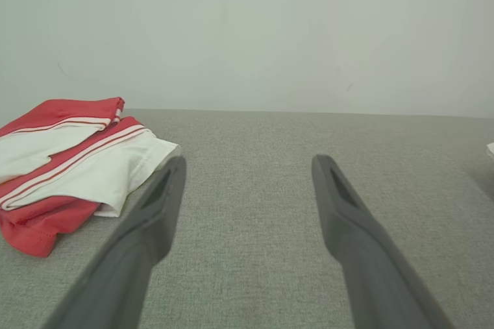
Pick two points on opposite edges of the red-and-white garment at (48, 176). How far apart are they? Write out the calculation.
Physical size ≈ 18.1 cm
Opposite edges: (0, 227), (121, 100)
Apparent size = sqrt((121 - 0)^2 + (227 - 100)^2) = 175 px
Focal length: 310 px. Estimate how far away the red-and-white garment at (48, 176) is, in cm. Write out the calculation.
Depth = focal length * physical size / apparent size = 310 * 18.1 / 175 = 32.1 cm
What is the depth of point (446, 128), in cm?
46.3
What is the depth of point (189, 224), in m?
0.267
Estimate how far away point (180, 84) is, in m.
0.648
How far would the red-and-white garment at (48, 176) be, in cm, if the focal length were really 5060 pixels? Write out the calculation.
Depth = focal length * physical size / apparent size = 5060 * 18.1 / 175 = 523.3 cm
